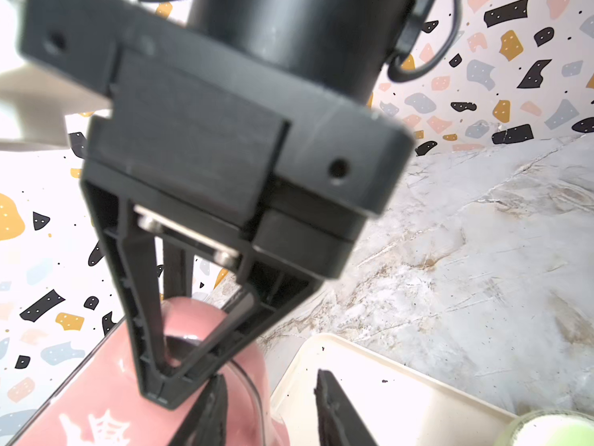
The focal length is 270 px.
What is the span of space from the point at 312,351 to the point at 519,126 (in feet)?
1.78

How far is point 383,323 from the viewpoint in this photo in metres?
0.35

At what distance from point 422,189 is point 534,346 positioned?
0.955ft

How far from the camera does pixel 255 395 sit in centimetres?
10.3

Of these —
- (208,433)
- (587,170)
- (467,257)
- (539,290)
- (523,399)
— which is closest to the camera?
(208,433)

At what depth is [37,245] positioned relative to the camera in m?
0.38

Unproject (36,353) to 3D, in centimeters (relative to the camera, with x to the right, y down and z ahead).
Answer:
(-40.8, 19.0, 37.3)

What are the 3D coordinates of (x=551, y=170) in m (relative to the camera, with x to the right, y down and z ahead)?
(0.358, -0.068, 0.425)

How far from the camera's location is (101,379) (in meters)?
0.10

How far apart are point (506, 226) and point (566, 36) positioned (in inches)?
11.85

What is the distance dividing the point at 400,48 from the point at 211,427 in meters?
0.11

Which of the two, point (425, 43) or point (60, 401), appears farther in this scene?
point (425, 43)

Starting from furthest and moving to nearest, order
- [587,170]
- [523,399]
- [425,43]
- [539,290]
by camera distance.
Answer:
[425,43] → [587,170] → [539,290] → [523,399]

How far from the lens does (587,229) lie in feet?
1.11

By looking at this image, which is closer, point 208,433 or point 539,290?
point 208,433

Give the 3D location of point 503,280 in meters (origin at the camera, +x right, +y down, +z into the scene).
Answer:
(0.235, 0.063, 0.332)

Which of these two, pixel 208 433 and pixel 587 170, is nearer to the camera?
pixel 208 433

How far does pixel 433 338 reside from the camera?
0.31 meters

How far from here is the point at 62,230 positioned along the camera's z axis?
397mm

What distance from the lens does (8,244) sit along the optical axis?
35.1cm

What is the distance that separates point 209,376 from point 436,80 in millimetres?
651

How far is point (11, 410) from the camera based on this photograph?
0.35m

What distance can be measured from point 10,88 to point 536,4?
0.64m
